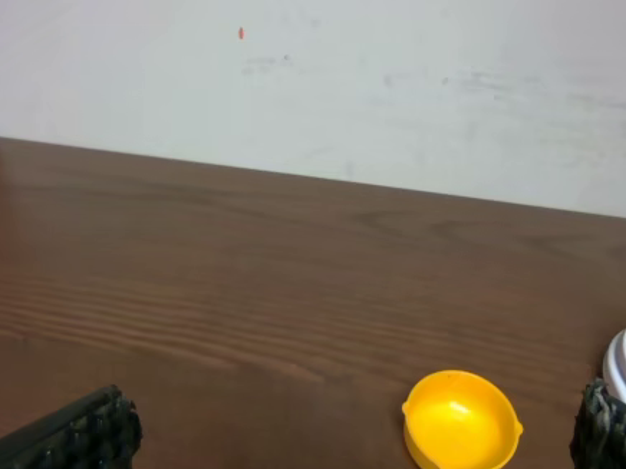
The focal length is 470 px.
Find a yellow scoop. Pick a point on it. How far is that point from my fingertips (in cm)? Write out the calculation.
Where the fingertips would meet: at (355, 421), depth ~ 9.5 cm
Yellow scoop: at (463, 428), depth ~ 29.2 cm
Ahead = object depth - fingertip depth = 29.2 - 9.5 = 19.7 cm
Right of the fingertips ~ 6.5 cm
Down from the fingertips ~ 7.4 cm
Distance = sqrt(ahead**2 + right**2 + down**2) = sqrt(19.7**2 + 6.5**2 + 7.4**2) = 22.0 cm
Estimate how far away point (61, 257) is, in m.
0.412
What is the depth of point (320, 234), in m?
0.492
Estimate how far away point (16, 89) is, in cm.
59.1
